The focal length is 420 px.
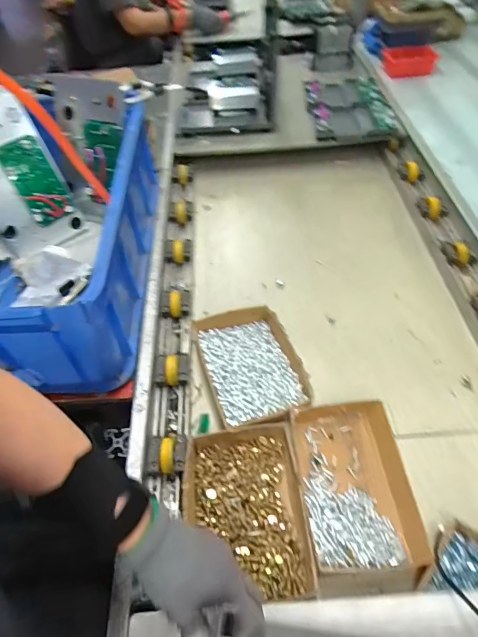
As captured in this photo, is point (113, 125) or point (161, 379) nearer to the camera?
point (161, 379)

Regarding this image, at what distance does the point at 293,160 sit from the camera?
113.0 centimetres

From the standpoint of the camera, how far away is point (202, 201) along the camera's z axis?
107.0 cm

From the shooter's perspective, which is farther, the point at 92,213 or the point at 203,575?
the point at 92,213

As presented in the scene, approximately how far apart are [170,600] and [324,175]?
3.218 ft

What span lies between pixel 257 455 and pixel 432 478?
0.255m

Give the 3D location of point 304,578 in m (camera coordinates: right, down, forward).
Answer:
(0.081, 0.320, 0.529)

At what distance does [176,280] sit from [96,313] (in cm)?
36.6

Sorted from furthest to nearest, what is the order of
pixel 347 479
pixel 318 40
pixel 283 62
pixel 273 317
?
1. pixel 283 62
2. pixel 318 40
3. pixel 273 317
4. pixel 347 479

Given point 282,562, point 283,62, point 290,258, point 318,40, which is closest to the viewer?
point 282,562

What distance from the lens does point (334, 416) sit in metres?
0.654

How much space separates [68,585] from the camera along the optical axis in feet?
1.351

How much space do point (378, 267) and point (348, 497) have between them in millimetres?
462

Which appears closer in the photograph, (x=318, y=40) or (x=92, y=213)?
(x=92, y=213)

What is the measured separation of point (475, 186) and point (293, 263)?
44.9cm

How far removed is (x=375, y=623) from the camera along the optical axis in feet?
1.450

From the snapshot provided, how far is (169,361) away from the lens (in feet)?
2.275

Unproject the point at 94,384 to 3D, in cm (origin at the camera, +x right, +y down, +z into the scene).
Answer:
(-22.3, 10.1, 64.5)

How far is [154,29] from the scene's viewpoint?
1650 millimetres

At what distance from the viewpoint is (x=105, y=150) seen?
2.717 feet

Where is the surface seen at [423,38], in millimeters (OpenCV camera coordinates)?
(582, -886, 1300)

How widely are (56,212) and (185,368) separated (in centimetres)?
43.7

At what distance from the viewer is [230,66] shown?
1.294 meters
